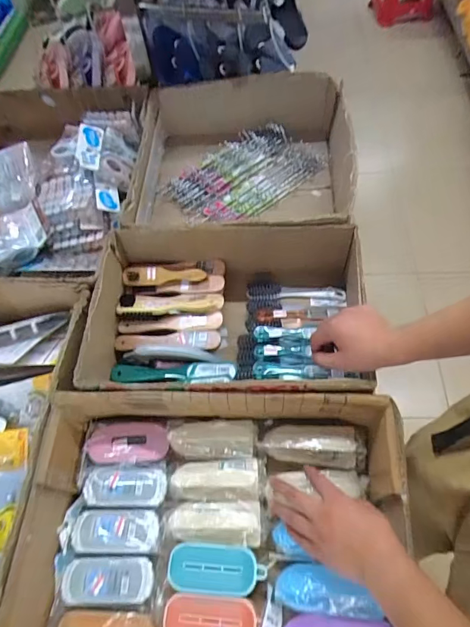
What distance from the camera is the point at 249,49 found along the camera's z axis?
46.03 inches

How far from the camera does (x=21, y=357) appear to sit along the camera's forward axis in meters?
0.681

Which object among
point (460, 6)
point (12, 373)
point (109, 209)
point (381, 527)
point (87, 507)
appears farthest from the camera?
point (460, 6)

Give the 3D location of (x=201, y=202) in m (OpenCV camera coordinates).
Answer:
(-0.079, -0.260, 0.951)

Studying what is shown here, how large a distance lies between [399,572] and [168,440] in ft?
1.220

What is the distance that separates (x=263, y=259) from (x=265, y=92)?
41.6cm

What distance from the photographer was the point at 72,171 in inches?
38.19

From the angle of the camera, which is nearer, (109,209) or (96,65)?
(109,209)

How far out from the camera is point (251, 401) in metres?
0.594

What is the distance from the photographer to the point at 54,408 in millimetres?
602

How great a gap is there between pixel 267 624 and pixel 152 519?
8.20 inches

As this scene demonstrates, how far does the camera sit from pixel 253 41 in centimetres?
112.4

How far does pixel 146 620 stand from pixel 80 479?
0.216 metres

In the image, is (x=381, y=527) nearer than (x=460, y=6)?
Yes

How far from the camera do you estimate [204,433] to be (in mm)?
636

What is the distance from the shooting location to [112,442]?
0.646 meters

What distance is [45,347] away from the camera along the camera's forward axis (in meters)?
0.738

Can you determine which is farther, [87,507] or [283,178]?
[283,178]

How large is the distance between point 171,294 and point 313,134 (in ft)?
1.972

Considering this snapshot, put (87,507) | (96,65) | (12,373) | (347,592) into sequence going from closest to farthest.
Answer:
(347,592) → (87,507) → (12,373) → (96,65)

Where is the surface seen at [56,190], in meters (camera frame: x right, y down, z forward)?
(-0.419, -0.289, 0.951)

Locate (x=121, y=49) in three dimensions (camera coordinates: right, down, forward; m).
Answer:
(-0.297, -0.690, 1.059)

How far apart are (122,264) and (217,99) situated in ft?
1.597
